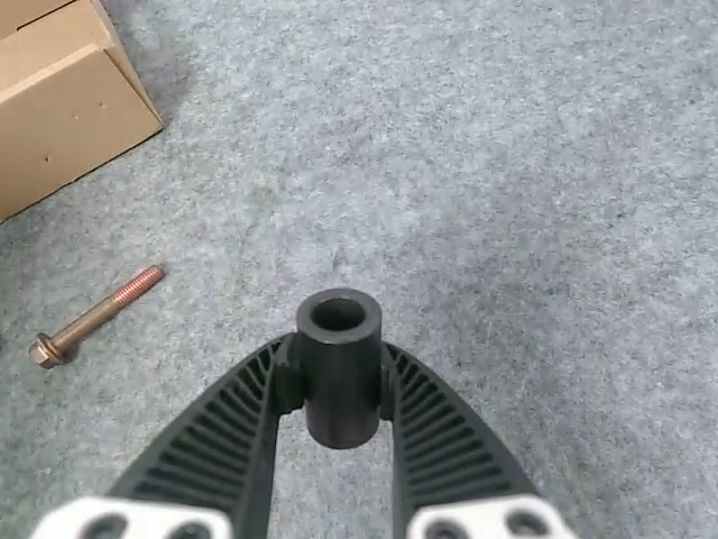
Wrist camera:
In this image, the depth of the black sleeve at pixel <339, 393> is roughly 0.119 meters.
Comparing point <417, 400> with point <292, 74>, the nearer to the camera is point <417, 400>.
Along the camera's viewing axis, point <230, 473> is 0.086 meters out.
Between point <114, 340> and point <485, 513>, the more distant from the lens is point <114, 340>.
